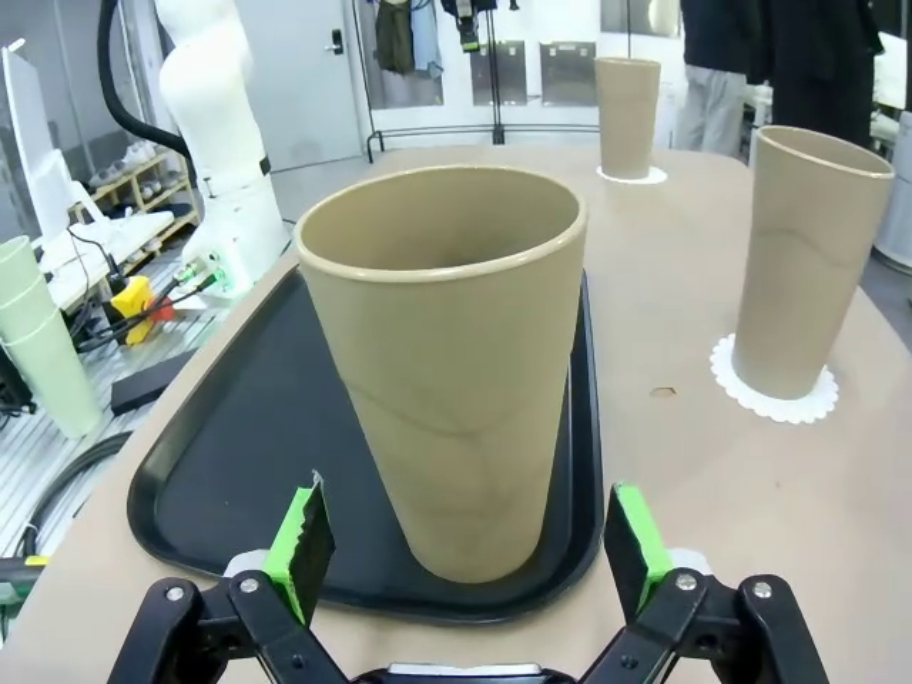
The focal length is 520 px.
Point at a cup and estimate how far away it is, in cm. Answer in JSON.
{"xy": [442, 271], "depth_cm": 11.1}
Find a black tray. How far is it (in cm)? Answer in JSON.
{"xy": [271, 416], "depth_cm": 31.5}
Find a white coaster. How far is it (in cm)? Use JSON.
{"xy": [808, 409], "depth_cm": 27.4}
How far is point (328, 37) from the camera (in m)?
3.28
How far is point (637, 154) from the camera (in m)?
0.60
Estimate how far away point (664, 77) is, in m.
3.35
